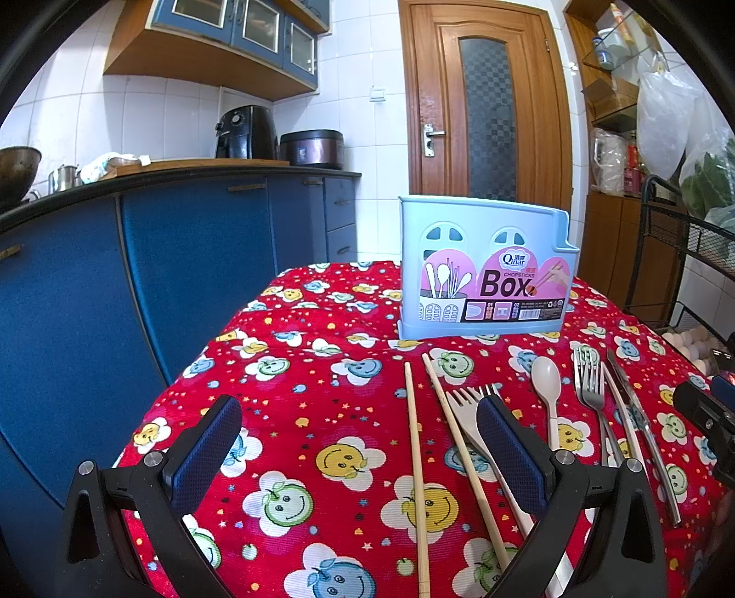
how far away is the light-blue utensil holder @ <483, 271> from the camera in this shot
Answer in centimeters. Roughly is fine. 23 centimetres.
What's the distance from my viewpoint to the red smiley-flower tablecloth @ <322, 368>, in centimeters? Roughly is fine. 22 centimetres.
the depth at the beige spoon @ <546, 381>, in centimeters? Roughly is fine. 19 centimetres.
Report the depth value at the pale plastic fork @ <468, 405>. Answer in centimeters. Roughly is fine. 17 centimetres.
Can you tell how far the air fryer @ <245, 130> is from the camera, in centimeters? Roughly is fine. 80 centimetres.
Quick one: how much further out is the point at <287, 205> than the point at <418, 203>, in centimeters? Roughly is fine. 63 centimetres.
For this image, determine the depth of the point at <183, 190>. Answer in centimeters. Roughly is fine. 46 centimetres.
